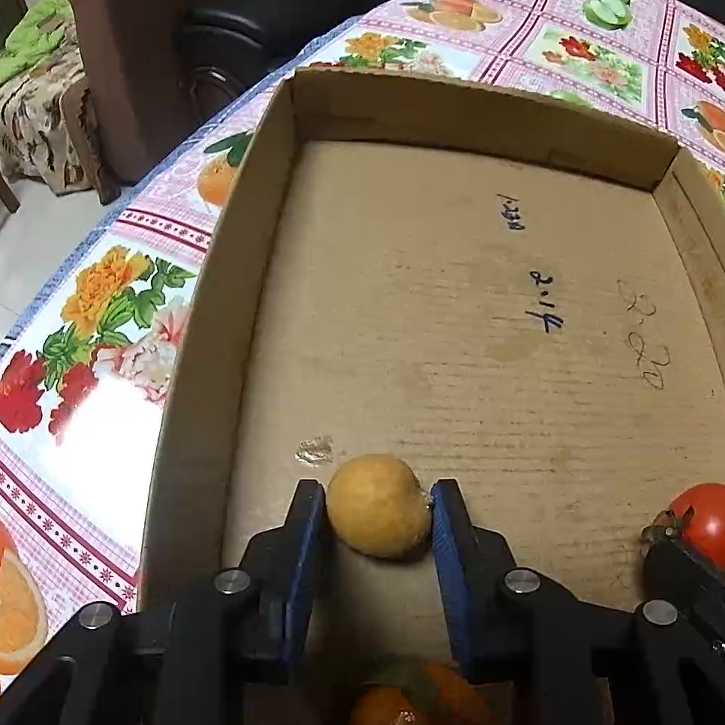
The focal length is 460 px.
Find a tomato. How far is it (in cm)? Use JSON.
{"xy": [718, 527], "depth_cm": 10.0}
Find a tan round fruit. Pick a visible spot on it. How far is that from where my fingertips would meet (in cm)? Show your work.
Where the fingertips would meet: pixel (375, 495), depth ≈ 13.1 cm
Tan round fruit: pixel (376, 500), depth ≈ 10.6 cm
Forward = object depth - fingertip depth = 10.6 - 13.1 = -2.5 cm
Right of the fingertips ≈ 0.0 cm
Down from the fingertips ≈ -0.5 cm
Distance = √(forward² + right² + down²) = √((-2.5)² + 0.0² + (-0.5)²) = 2.5 cm
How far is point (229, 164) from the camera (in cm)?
19.7
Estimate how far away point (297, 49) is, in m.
0.93
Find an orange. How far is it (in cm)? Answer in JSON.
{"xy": [17, 625], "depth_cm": 10.3}
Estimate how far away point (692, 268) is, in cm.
18.2
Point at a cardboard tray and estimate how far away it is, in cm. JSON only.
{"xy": [405, 226], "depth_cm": 17.9}
